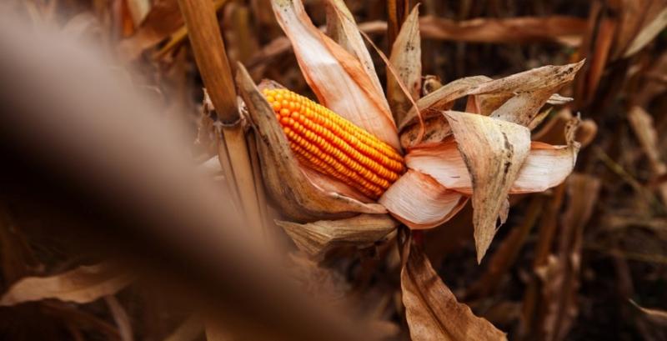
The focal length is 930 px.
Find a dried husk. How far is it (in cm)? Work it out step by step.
Position in the image: (502, 93)
Edges: (398, 123), (582, 65)
Size in the image = sqrt((582 - 398)^2 + (123 - 65)^2) = 193 px
Real size: about 15.7 cm
Distance = focal length * real size / size in the image = 930 * 15.7 / 193 = 75.7 cm
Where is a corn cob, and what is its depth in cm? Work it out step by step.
Position in the image: (335, 144)
Edges: (263, 92), (392, 183)
Size in the image = sqrt((392 - 263)^2 + (183 - 92)^2) = 158 px
Real size: about 12.4 cm
Distance = focal length * real size / size in the image = 930 * 12.4 / 158 = 73.0 cm
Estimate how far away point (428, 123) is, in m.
0.796
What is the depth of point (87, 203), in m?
0.391
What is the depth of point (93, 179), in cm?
38.6
